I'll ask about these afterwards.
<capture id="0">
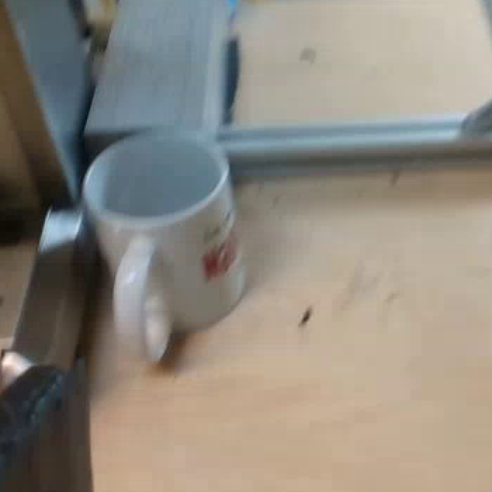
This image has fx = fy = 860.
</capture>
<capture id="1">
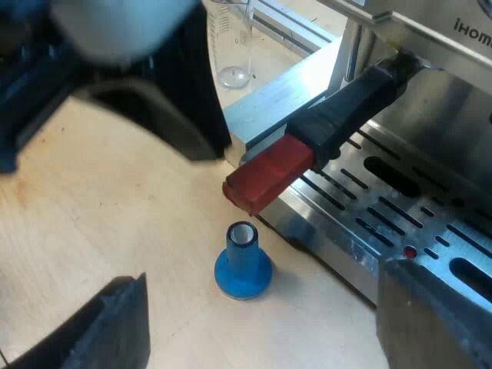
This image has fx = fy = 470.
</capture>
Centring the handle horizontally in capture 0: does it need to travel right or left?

right

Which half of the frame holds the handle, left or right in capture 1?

right

